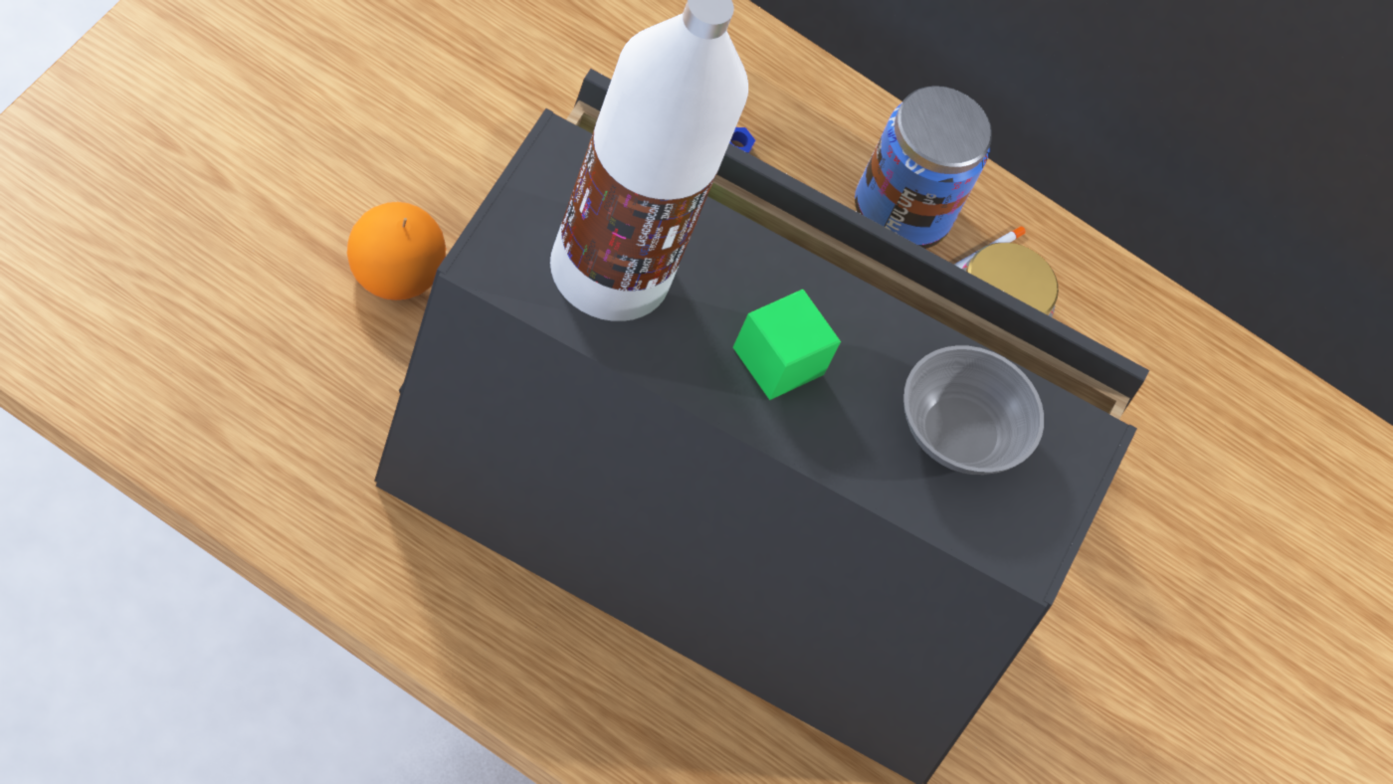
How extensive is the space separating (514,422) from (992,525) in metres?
0.363

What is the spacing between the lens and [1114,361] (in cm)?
239.1

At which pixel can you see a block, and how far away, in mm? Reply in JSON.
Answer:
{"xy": [786, 344], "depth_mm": 2262}

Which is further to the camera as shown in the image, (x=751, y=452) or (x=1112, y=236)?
(x=1112, y=236)

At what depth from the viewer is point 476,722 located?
245.6cm

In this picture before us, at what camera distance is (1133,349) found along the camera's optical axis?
2.777 m

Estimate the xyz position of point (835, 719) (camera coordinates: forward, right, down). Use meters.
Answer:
(2.495, 0.107, 0.253)

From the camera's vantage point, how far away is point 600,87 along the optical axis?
241.3 cm

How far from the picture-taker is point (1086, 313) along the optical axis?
2785 millimetres

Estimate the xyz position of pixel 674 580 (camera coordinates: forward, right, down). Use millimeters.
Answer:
(2448, -17, 142)

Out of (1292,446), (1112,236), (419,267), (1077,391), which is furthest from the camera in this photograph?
(1112,236)

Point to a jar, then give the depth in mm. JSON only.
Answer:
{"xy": [925, 164], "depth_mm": 2674}

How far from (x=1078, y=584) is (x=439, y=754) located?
100.3 centimetres

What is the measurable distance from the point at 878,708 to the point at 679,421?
31.5 centimetres

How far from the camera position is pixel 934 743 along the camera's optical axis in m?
2.457

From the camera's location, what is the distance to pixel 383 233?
257.7cm

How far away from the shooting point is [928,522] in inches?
89.42

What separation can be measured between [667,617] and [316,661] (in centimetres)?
103.7

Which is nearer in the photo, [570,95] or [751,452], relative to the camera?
[751,452]
